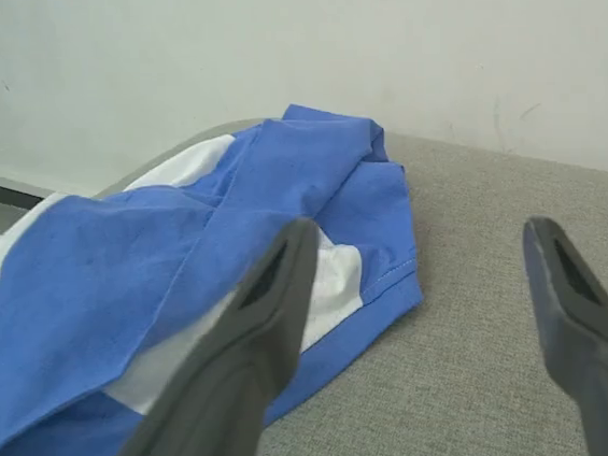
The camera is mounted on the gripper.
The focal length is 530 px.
[request] The garment at column 132, row 269 to pixel column 331, row 119, how far?
(a) 16 cm (b) 71 cm (c) 34 cm
[reply] a
[request] Checking: how far is the garment at column 132, row 269 from my camera right now?
(a) 44 cm (b) 27 cm
[reply] b
[request] Depth of pixel column 506, row 444 from the viewer?
(a) 10 cm (b) 23 cm (c) 34 cm (d) 16 cm
[reply] b
[request] Which one is farther, camera-wise: pixel column 331, row 119 or pixel column 579, row 50?
(a) pixel column 579, row 50 (b) pixel column 331, row 119
[reply] a
[request] Pixel column 543, row 251 and pixel column 409, row 370: which one is nearer to the camera?
(a) pixel column 543, row 251 (b) pixel column 409, row 370
[reply] a
[request] How far is pixel column 131, row 25 from me, looking through this camera?
(a) 45 cm (b) 80 cm
[reply] b
[request] So how far is pixel column 579, row 50 from pixel column 25, row 238?
(a) 93 cm (b) 171 cm (c) 50 cm (d) 27 cm
[reply] c
